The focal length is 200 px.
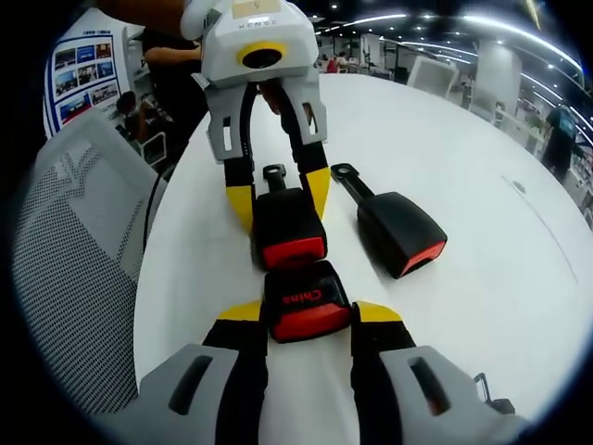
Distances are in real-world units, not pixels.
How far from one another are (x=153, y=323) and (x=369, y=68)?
18.800 feet

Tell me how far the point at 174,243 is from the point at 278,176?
0.14m

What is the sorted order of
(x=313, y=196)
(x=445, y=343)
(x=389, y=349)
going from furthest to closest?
(x=313, y=196)
(x=445, y=343)
(x=389, y=349)

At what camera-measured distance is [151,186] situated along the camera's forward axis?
0.23 m

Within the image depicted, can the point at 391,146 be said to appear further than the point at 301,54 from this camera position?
Yes

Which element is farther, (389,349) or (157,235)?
(157,235)

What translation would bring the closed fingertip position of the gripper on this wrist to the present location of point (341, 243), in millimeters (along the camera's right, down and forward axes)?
(30, -42, 39)

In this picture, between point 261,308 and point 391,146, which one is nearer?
point 261,308

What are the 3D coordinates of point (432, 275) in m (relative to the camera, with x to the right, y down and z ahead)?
(0.109, 0.047, 0.132)

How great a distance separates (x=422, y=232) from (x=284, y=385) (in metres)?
0.14

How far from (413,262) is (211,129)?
18.7cm

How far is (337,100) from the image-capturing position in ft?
1.75

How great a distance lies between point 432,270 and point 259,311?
0.455ft

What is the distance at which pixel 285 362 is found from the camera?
0.10 meters

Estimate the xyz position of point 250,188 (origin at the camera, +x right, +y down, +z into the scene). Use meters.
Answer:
(-0.043, -0.026, 0.160)

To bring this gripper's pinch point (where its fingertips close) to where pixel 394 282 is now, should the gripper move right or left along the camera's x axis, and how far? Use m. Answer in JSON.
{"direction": "right", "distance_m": 0.067}

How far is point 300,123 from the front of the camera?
0.493ft

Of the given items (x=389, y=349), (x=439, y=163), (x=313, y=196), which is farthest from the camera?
(x=439, y=163)

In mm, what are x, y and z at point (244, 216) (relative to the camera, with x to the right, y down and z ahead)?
(-51, -3, 169)

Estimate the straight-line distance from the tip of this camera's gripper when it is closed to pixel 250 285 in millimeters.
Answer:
48

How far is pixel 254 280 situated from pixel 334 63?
5462mm

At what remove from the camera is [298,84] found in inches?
5.28

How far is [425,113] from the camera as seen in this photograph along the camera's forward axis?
459 mm

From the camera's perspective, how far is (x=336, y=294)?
0.11 meters

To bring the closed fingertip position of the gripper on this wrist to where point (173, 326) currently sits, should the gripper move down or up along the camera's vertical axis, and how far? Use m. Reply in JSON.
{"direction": "down", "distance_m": 0.024}

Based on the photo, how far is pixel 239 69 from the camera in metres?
0.10

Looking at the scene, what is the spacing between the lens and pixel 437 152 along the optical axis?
279 millimetres
